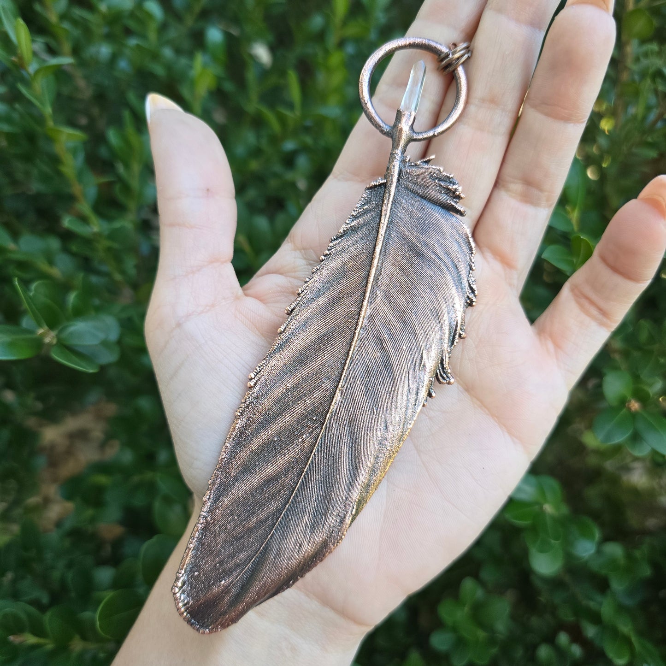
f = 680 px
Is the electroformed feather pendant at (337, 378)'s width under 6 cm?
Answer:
yes
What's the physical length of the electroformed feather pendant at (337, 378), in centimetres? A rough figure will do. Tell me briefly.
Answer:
16 cm, roughly.
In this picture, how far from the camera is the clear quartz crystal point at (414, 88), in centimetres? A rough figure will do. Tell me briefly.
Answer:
Somewhere near 19 cm.
